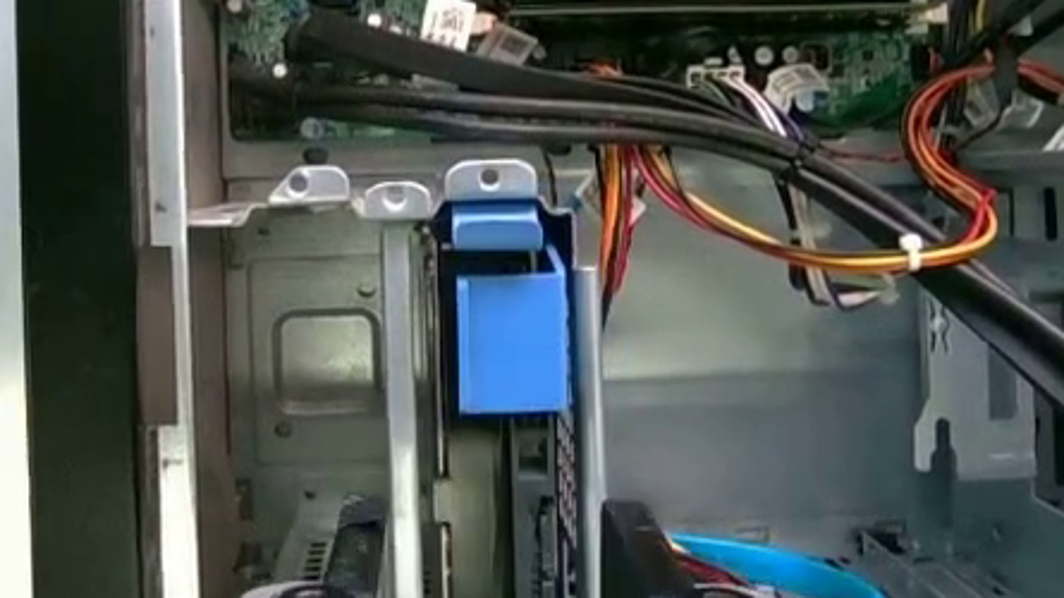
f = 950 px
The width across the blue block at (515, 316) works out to 21 mm.
